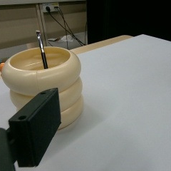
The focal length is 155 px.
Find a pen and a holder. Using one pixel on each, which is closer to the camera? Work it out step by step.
Pen: pixel (44, 61), depth ≈ 22.6 cm
Holder: pixel (43, 83), depth ≈ 18.0 cm
Depths: 18.0 < 22.6
Answer: holder
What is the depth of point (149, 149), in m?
0.208
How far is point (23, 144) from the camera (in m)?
0.065
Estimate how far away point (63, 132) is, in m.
0.227
